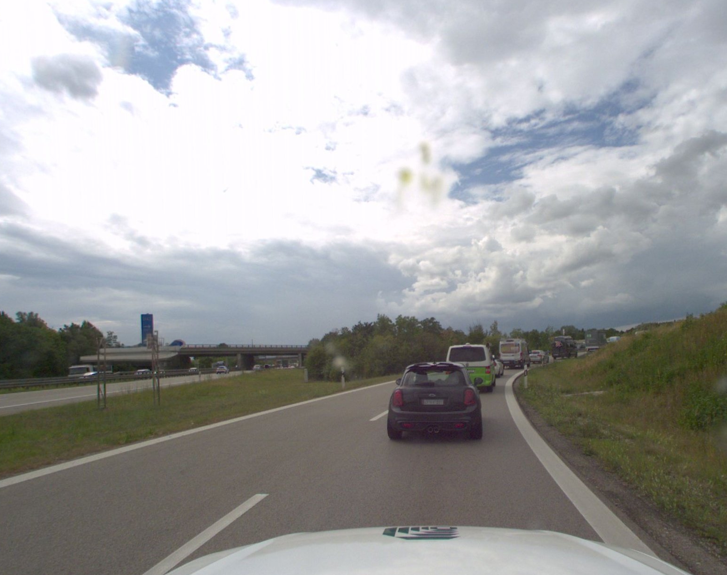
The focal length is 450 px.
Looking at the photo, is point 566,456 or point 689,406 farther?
point 689,406

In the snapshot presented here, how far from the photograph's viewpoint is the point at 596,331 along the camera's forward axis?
67.7m

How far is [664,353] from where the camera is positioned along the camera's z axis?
14685 mm

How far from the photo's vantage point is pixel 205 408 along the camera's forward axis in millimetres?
15130

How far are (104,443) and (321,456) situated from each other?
4408mm

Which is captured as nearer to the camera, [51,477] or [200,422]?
[51,477]

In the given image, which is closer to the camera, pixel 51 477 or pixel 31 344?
pixel 51 477

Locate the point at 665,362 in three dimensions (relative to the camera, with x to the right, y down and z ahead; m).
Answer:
(10.45, 2.47, 14.39)

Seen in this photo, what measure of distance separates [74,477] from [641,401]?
1336 cm

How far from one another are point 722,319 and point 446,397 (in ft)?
42.5

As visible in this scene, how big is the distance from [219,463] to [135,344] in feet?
41.3

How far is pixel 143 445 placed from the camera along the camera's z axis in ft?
27.2

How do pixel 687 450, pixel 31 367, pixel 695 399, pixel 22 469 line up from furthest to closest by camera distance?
pixel 31 367, pixel 695 399, pixel 687 450, pixel 22 469

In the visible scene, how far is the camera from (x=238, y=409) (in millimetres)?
14015

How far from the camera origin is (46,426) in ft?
44.0

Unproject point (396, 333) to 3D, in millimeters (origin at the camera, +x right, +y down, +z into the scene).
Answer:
(4709, 6131, 60676)

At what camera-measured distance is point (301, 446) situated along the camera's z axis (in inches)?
301

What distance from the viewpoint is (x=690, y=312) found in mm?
17445

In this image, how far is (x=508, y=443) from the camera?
7274mm

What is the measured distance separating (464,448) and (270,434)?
4150 millimetres

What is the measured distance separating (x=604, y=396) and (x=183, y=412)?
1332cm

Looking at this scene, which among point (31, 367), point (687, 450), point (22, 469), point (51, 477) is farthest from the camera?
point (31, 367)

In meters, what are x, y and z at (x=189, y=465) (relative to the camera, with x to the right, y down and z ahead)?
(-2.47, 2.54, 6.56)
